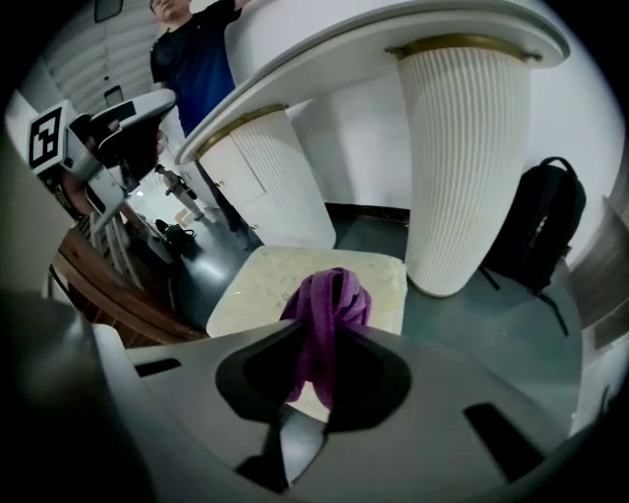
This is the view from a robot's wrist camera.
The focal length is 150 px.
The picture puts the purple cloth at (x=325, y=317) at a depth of 3.8 inches.
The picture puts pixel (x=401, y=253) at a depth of 27.5 inches.
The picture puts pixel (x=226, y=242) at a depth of 62.7 inches.
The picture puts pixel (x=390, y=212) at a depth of 32.7 inches.
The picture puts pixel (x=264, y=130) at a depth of 15.4 inches.
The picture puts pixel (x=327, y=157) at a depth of 30.6 inches.
